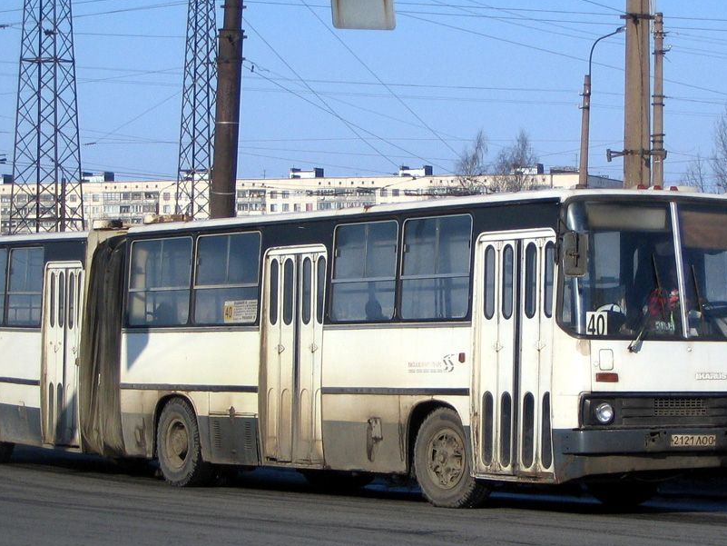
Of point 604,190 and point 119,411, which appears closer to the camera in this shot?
point 604,190

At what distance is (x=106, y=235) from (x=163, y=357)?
7.26 ft

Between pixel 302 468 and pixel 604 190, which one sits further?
pixel 302 468

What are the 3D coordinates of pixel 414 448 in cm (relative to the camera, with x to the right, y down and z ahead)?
(50, 173, 1414)

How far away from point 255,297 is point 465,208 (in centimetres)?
345

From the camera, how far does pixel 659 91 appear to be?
100.0 ft

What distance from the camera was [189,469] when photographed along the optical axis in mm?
17026

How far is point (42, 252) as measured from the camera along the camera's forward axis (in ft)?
65.1

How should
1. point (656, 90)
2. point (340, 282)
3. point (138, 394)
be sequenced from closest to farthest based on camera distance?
1. point (340, 282)
2. point (138, 394)
3. point (656, 90)

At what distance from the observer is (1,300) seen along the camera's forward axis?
2072 cm

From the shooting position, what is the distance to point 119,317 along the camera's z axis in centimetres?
1832

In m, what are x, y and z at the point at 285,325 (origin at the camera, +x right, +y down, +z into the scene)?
(-0.86, 0.58, 15.77)

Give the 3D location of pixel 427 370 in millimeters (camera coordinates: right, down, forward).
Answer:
(624, 941, 13892)

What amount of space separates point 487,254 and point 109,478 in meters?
7.44

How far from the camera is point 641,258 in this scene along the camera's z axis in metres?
12.8

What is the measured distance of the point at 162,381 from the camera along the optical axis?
688 inches

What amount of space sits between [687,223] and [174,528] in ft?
17.5

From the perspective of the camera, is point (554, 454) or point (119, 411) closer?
point (554, 454)

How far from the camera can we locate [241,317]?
645 inches

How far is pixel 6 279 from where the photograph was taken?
812 inches

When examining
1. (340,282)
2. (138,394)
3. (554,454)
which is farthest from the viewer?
(138,394)

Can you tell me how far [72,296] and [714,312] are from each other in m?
9.38

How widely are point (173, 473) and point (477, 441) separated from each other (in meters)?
5.38
